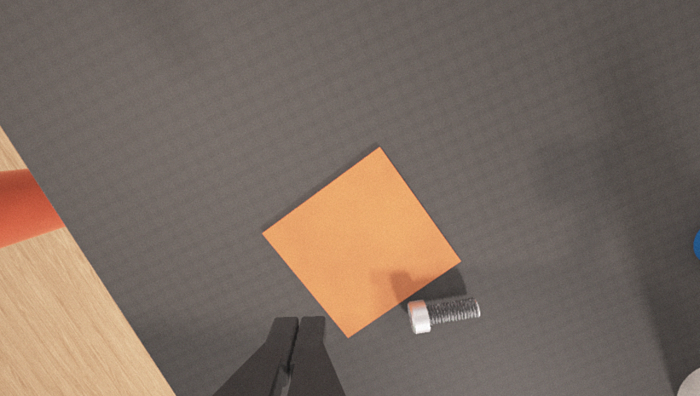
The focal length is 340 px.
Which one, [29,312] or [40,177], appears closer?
[40,177]

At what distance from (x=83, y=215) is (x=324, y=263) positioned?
14.3cm

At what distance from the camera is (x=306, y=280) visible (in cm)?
20.9

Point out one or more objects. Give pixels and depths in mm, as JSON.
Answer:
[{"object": "tile", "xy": [362, 243], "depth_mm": 205}, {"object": "bolt", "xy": [440, 312], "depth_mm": 203}]

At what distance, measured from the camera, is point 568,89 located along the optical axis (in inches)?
7.58

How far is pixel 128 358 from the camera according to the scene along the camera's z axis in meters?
1.228

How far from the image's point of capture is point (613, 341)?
0.730ft

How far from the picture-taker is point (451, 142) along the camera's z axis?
197 mm

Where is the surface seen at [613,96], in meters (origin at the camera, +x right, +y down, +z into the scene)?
(0.150, -0.058, 0.194)

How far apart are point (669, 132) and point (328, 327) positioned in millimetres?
234

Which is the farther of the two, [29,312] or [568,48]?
[29,312]

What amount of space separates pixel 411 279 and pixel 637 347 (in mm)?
159

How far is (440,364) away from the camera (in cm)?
22.4

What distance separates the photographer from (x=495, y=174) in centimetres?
20.1

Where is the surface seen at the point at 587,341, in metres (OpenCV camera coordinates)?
(0.155, 0.094, 0.222)

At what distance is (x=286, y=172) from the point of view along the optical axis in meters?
0.199

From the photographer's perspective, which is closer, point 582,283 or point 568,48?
point 568,48

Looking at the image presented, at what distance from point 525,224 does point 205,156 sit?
19.3 cm
